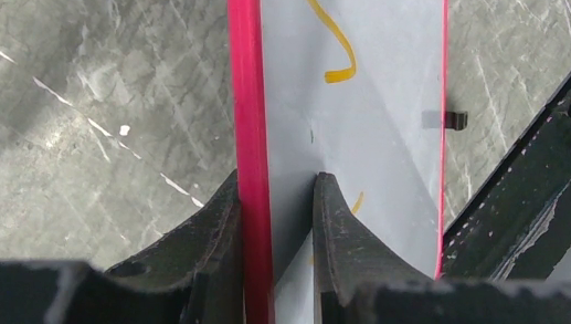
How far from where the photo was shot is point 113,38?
298mm

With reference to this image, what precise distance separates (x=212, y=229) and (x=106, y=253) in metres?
0.258

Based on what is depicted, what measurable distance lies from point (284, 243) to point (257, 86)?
42mm

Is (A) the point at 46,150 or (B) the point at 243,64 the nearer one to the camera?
(B) the point at 243,64

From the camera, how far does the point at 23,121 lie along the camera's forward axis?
296mm

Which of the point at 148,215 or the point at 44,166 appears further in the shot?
the point at 148,215

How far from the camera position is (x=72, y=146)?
30.7 cm

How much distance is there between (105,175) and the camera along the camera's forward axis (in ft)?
1.039

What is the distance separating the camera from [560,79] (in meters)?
0.409

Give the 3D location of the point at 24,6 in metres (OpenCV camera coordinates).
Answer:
(-0.154, -0.092, 0.281)

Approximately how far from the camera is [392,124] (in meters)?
0.230

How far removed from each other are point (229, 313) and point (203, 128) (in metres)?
0.255

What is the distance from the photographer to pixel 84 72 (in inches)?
11.74

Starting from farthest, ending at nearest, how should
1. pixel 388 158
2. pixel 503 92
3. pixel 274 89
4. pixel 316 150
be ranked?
pixel 503 92, pixel 388 158, pixel 316 150, pixel 274 89

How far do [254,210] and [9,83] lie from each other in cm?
24.4

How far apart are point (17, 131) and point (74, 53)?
0.059 m

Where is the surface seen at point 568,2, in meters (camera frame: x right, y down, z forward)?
(0.247, -0.138, 0.393)

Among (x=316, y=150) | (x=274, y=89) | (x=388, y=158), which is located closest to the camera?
(x=274, y=89)

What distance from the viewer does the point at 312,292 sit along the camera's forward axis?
141mm

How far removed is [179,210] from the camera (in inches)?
13.23

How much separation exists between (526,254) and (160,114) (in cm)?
34.5

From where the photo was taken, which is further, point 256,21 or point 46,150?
point 46,150

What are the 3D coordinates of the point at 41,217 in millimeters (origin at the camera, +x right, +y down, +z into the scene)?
(-155, 35, 312)
